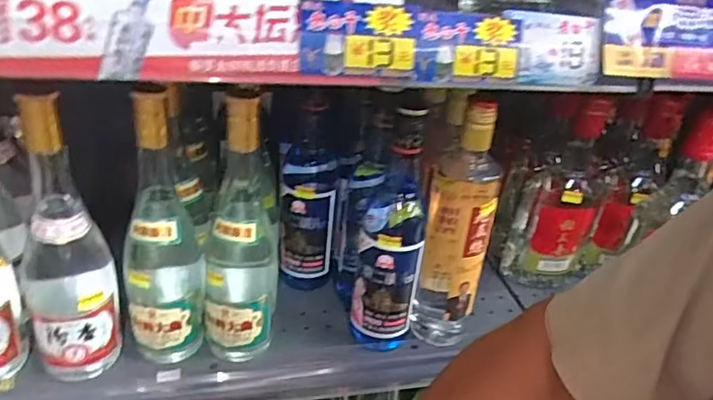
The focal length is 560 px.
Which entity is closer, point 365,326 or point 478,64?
point 478,64

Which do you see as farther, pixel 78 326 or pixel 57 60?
pixel 78 326

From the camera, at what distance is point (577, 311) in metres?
0.357

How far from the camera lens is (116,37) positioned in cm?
36.3

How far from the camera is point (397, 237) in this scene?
0.528 metres

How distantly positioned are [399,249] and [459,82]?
0.175 metres

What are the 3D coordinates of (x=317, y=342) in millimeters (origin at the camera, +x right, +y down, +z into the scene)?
(-42, 153, 599)

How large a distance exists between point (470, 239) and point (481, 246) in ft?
0.060

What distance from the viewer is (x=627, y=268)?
331 mm

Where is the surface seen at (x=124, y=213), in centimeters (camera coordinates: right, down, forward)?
(-31.9, 1.9, 76.3)

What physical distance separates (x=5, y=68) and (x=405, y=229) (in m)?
0.351

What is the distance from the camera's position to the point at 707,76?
0.482m

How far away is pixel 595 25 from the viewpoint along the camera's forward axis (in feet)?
1.456

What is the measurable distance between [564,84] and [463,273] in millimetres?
210

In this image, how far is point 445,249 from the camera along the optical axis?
61.2 cm

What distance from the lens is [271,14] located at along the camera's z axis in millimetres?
380

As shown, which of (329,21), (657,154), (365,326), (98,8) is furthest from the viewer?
(657,154)

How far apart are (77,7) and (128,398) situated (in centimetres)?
36.2

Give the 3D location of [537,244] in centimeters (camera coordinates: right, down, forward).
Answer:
(22.2, 5.4, 68.4)

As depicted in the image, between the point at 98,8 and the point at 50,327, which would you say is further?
the point at 50,327

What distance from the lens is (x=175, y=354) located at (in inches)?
21.66

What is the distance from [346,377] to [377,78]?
32.7 cm

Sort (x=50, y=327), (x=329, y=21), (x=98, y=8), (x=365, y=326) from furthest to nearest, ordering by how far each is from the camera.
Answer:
(x=365, y=326), (x=50, y=327), (x=329, y=21), (x=98, y=8)
